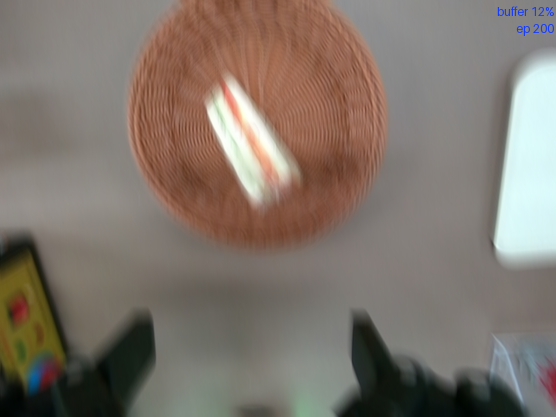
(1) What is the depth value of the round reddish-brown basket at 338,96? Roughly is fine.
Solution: 407 mm.
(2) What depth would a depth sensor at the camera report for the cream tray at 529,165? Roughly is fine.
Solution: 439 mm.
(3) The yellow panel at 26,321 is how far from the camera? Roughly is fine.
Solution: 471 mm.
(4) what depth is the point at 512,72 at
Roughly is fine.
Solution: 403 mm.
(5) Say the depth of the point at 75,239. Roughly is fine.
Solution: 493 mm.
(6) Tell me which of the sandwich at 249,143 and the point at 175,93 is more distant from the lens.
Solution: The point at 175,93.
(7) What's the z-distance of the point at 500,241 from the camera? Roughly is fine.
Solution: 475 mm.
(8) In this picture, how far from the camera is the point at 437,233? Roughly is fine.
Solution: 476 mm.
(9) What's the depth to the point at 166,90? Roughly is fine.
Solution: 400 mm.
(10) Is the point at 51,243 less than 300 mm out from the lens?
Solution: No.
